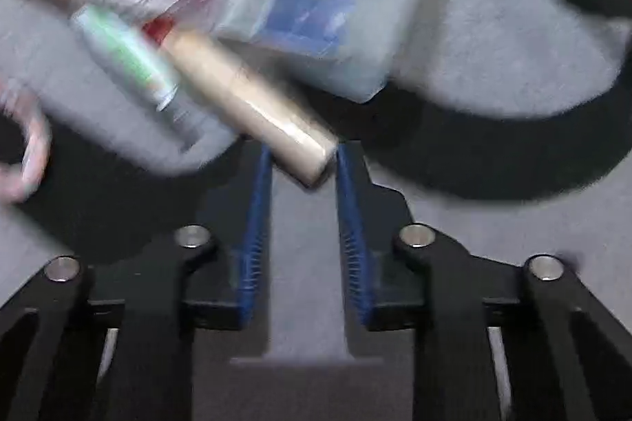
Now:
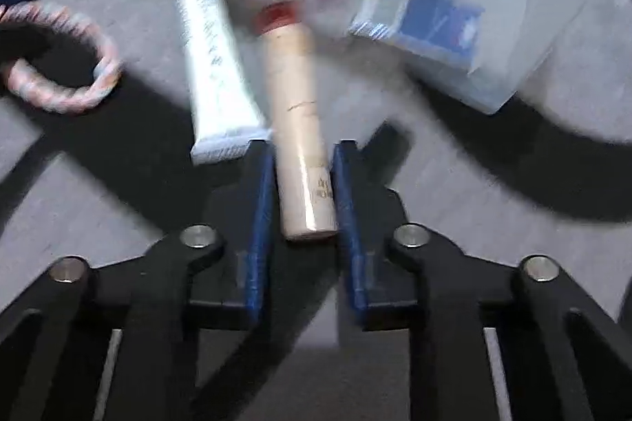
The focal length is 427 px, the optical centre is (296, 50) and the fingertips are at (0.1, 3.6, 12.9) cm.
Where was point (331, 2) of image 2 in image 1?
[197, 12]
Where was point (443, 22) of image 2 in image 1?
[309, 15]
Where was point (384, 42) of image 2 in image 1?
[249, 43]
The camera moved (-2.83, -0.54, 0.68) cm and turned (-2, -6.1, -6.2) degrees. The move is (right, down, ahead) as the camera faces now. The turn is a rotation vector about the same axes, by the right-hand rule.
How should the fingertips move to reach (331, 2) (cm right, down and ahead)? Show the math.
In image 1: (197, 12)
Lens distortion: small
Corrected for the turn = (197, 12) rotated by (2, 6.1, 6.2) degrees = (249, -10)
Disparity in x = 249 - 331 = -82 px
Pixels from centre = 249 - 296 = -47 px
Depth = (focal length * move right - pixels from centre * move ahead) / disparity = (427 * (-2.83) - (-47) * 0.68) / (-82) = (-1208.41 - (-31.96)) / (-82) = -1176.45 / (-82) = 14.3 cm
Right of the camera = (x - centre x) * depth / focal length = (331 - 296) * 14.3 / 427 = 1.2 cm
Down from the camera = (y - centre y) * depth / focal length = (2 - 50) * 14.3 / 427 = -1.6 cm
Offset = (right, down, depth) - fingertips = (1.2, -1.6, 14.3) - (0.1, 3.6, 12.9) = (1.1, -5.2, 1.4) cm
Would closing now pinch that exact spot? no
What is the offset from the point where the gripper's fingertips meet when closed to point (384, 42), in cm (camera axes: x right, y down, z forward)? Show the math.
In image 1: (249, 43)
Lens distortion: small
Corrected for the turn = (249, 43) rotated by (2, 6.1, 6.2) degrees = (296, 26)
Disparity in x = 296 - 384 = -88 px
Pixels from centre = 296 - 296 = 0 px
Depth = (focal length * move right - pixels from centre * move ahead) / disparity = (427 * (-2.83) - 0 * 0.68) / (-88) = (-1208.41 - 0) / (-88) = -1208.41 / (-88) = 13.7 cm
Right of the camera = (x - centre x) * depth / focal length = (384 - 296) * 13.7 / 427 = 2.8 cm
Down from the camera = (y - centre y) * depth / focal length = (42 - 50) * 13.7 / 427 = -0.3 cm
Offset = (right, down, depth) - fingertips = (2.8, -0.3, 13.7) - (0.1, 3.6, 12.9) = (2.7, -3.9, 0.8) cm
Would closing now pinch that exact spot? no
